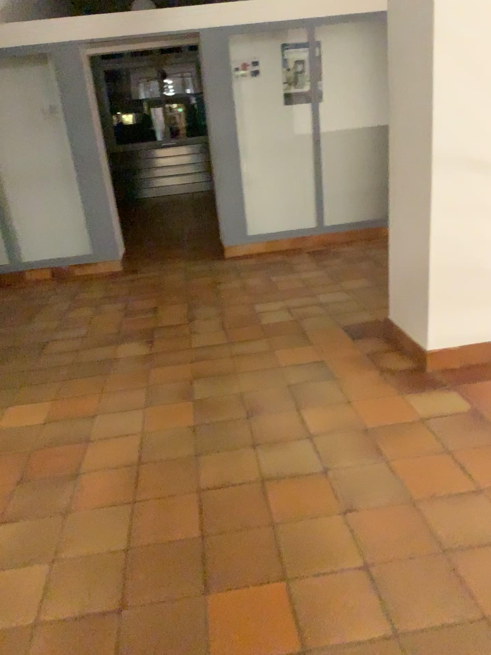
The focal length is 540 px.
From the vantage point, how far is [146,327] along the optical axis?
3.93 m

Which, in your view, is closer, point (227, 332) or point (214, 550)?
point (214, 550)

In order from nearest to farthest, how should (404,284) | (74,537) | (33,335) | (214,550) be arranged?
(214,550) → (74,537) → (404,284) → (33,335)

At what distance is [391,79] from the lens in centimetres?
261

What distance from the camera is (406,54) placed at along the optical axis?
8.13 ft

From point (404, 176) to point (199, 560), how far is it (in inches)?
82.8

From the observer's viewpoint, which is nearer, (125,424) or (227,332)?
(125,424)

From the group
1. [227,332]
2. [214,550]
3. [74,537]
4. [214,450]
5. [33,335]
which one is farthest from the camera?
[33,335]

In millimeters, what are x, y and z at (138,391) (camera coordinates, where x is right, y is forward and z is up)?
(-583, 2967, -390)

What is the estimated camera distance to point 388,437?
7.62 feet

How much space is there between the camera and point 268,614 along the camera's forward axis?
156cm

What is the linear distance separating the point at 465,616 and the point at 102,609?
1.05 m

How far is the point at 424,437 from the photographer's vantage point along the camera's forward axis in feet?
7.52

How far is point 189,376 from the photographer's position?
3088 millimetres

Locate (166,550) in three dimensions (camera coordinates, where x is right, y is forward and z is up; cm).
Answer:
(-26, 183, -78)

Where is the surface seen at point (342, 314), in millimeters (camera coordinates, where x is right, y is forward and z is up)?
(682, 3752, 39)

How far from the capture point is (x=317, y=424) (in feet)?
8.13

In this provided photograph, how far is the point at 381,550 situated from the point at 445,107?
1.94m

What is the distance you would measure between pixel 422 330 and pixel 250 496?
54.3 inches

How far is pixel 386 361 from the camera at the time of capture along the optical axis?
3.00 metres

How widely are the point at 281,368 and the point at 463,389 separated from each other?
962 millimetres

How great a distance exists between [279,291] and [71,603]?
3072 mm

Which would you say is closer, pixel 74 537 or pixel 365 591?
pixel 365 591
